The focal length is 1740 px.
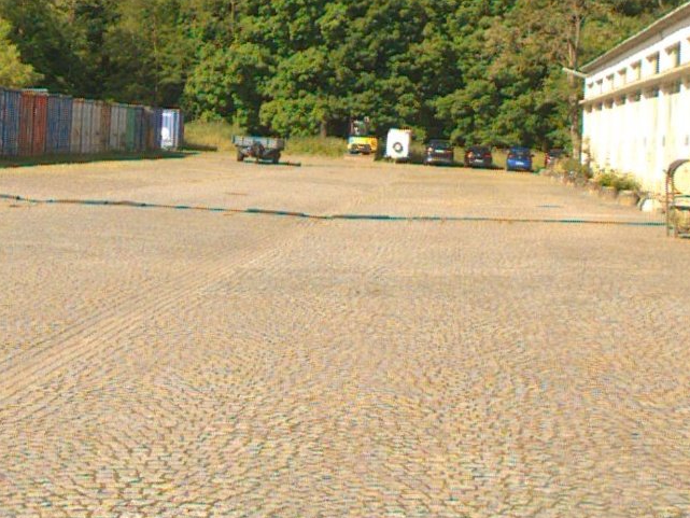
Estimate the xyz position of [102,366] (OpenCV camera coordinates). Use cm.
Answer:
(-163, 70, 1173)

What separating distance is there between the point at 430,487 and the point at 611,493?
2.67 ft

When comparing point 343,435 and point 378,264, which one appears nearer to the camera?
point 343,435

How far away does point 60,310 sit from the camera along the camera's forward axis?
1498 centimetres

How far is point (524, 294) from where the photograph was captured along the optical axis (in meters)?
18.1

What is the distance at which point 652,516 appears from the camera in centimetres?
769

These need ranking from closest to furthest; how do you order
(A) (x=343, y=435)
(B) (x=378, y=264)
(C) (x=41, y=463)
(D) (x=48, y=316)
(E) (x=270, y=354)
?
1. (C) (x=41, y=463)
2. (A) (x=343, y=435)
3. (E) (x=270, y=354)
4. (D) (x=48, y=316)
5. (B) (x=378, y=264)

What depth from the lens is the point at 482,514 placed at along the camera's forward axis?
24.9ft

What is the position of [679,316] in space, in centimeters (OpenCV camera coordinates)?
(302, 48, 1640)

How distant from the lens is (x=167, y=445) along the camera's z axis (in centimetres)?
888

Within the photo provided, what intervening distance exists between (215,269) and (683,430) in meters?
11.5

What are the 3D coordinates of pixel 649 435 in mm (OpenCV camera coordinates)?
(1622, 899, 9740)

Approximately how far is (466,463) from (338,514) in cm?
141

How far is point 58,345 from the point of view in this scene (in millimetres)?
12927

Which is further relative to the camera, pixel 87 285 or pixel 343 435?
pixel 87 285

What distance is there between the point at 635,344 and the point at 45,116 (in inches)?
2362

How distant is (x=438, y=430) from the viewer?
9.59 metres

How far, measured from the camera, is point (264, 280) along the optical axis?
758 inches

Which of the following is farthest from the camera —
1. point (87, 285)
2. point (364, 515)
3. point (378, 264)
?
point (378, 264)

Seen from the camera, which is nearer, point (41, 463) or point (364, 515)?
point (364, 515)

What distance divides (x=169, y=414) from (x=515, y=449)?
199cm

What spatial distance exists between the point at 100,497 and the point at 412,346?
19.8ft

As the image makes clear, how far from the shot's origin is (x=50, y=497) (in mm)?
7452
